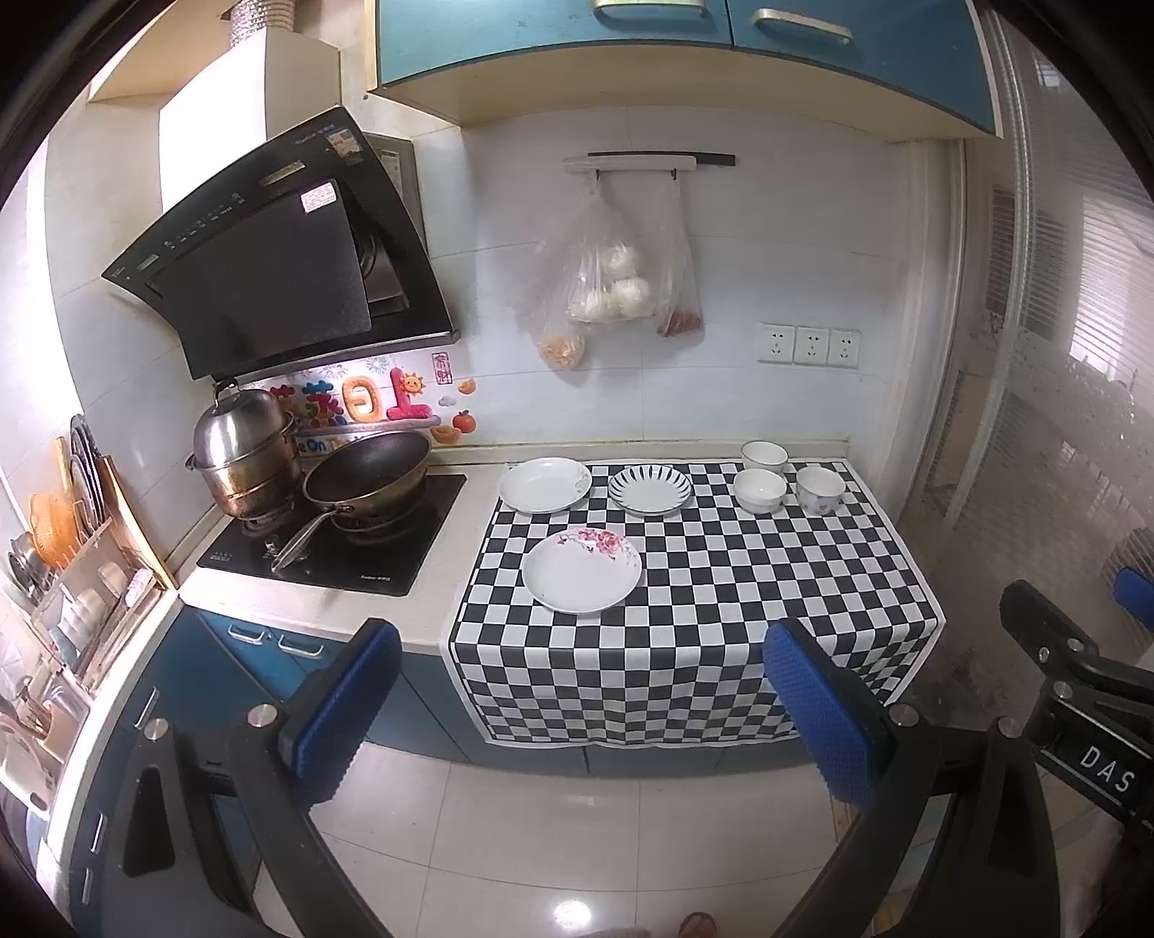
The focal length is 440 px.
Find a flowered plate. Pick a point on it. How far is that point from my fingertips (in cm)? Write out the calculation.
Where the fingertips would meet: pixel (580, 604), depth ≈ 13.1 cm
Flowered plate: pixel (581, 571), depth ≈ 77.0 cm
Ahead = object depth - fingertip depth = 77.0 - 13.1 = 63.9 cm
Right of the fingertips ≈ 0.1 cm
Down from the fingertips ≈ 10.9 cm
Total distance = √(ahead² + right² + down²) = √(63.9² + 0.1² + 10.9²) = 64.8 cm
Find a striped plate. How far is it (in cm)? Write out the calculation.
Pixel: (650, 491)
Edge pixels: (609, 492), (692, 488)
Apparent size = √((692 - 609)² + (492 - 488)²) = 83 px
Actual size ≈ 18.0 cm
Distance from the camera = focal length · actual size / apparent size = 440 · 18.0 / 83 = 95.4 cm
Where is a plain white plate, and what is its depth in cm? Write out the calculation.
Pixel: (545, 484)
Edge pixels: (500, 486), (591, 486)
Apparent size = 591 - 500 = 91 px
Actual size ≈ 20.5 cm
Distance from the camera = focal length · actual size / apparent size = 440 · 20.5 / 91 = 99.1 cm
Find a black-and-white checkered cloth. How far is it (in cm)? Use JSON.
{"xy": [722, 614], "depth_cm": 66.4}
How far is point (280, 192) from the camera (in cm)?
48.6
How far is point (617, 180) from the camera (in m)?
0.689
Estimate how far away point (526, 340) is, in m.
0.920
